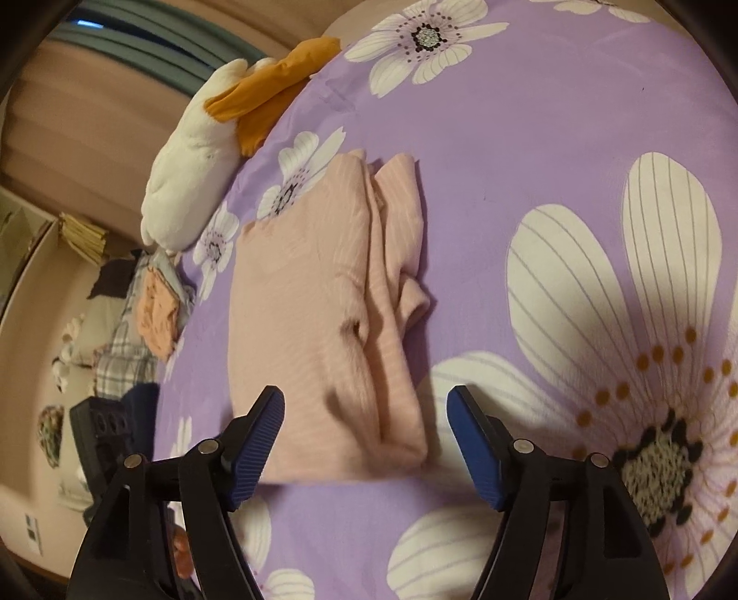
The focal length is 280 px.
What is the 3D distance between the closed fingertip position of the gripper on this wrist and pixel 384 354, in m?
0.020

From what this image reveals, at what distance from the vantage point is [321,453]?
133mm

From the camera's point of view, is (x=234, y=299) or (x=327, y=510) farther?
(x=234, y=299)

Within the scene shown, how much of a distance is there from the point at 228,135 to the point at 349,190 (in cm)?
42.0

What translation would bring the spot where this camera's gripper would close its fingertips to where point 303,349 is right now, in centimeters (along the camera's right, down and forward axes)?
(-3.8, -1.8, 3.1)

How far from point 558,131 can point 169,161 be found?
2.083 ft

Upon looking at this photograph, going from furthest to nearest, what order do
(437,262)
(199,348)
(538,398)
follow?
(199,348)
(437,262)
(538,398)

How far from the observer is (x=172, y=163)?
41.3cm

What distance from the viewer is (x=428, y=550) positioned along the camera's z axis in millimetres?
95

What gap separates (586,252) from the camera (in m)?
0.094

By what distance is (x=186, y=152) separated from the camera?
15.91 inches

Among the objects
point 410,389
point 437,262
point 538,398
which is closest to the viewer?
point 538,398

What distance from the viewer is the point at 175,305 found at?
0.617 m

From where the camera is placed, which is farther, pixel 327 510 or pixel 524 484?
pixel 327 510

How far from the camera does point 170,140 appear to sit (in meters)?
0.412

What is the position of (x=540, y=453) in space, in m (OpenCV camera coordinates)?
(0.051, 0.041, 0.067)

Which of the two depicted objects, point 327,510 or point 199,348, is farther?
point 199,348

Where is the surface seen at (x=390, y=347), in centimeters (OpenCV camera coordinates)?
(1.0, 1.4, 13.0)

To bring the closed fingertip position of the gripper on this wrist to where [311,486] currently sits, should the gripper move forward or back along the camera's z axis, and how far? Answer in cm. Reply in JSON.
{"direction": "forward", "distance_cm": 2.9}

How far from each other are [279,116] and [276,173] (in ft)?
0.404

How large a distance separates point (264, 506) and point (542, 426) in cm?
21.4

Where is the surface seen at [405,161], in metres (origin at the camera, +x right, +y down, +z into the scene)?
(0.027, -0.113, 0.184)

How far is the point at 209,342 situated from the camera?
1.382 feet

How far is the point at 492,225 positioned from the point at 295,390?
0.468 feet

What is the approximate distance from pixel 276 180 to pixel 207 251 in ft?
0.917

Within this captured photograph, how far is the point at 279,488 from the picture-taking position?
0.179 m

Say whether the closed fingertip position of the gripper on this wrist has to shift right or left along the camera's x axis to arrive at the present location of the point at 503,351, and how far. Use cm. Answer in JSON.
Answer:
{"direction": "right", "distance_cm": 5.6}
